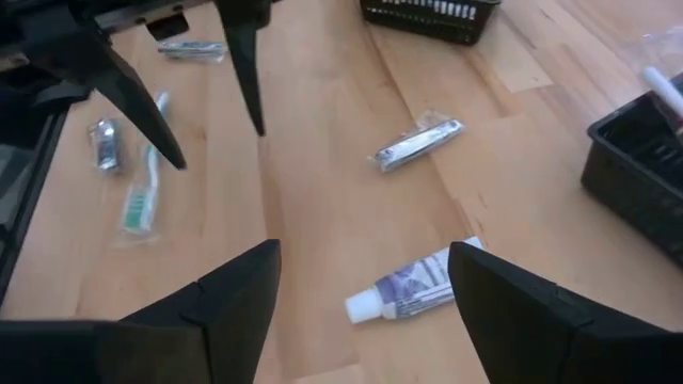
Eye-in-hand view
- From the camera's angle, does the wrapped green toothbrush @ <140, 203> head right if it's pushed at the tube @ <415, 288>?
- Yes.
- If this photo were flipped left to right, would the wrapped green toothbrush @ <140, 203> appear to the right or left of the packet @ <419, 144>?
- Right.
- To place a caption next to the packet @ <419, 144> inside the gap between the packet @ <419, 144> and the gripper, should it sit to the left or right of the packet @ <419, 144>?
- Left.
